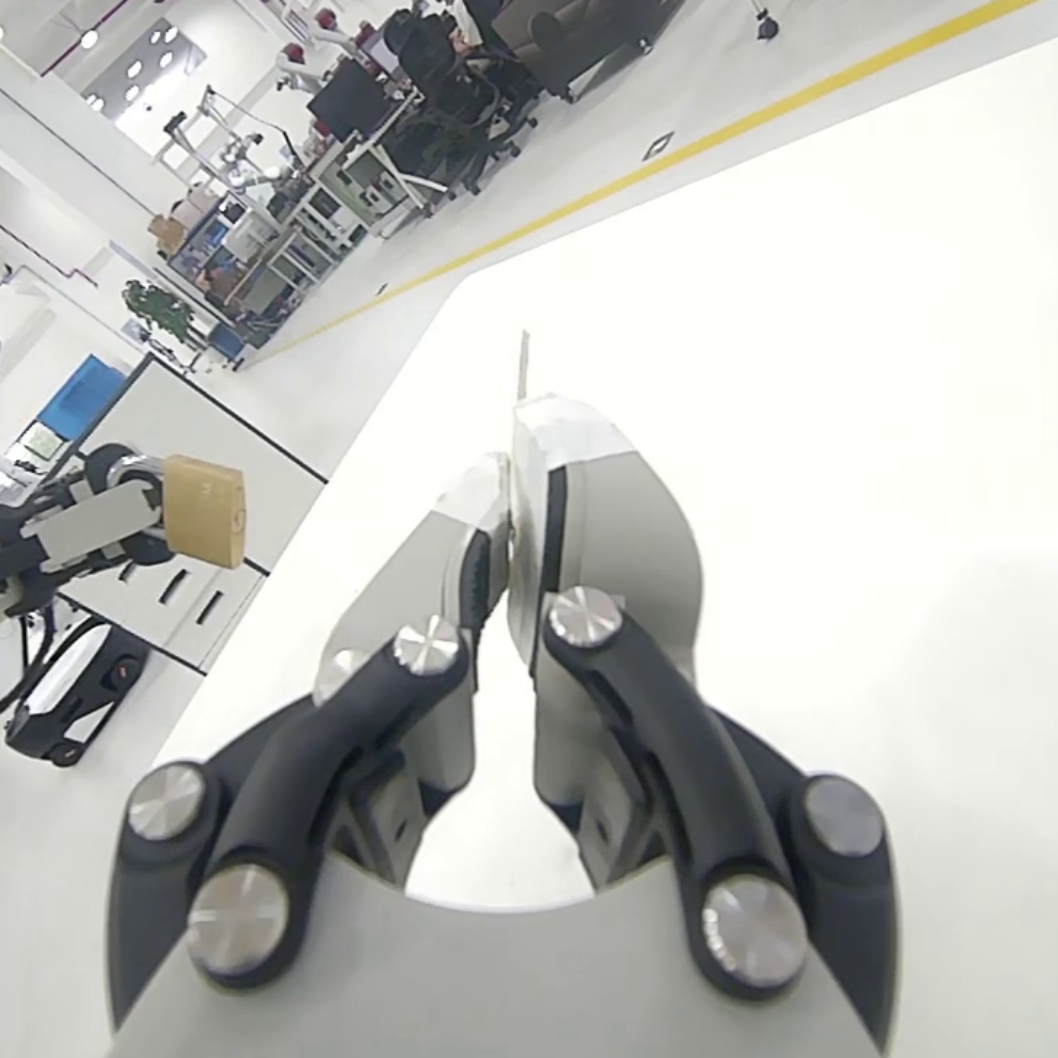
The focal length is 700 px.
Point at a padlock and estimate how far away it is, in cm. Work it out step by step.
Location: (204, 511)
Endpoints: (204, 460), (204, 561)
Size in the image = 561 - 460 = 101 px
True size ≈ 4.2 cm
Distance from the camera = focal length × true size / size in the image = 700 × 4.2 / 101 = 29.1 cm
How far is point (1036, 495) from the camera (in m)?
0.19
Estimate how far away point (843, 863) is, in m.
0.06
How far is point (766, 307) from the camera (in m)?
0.34
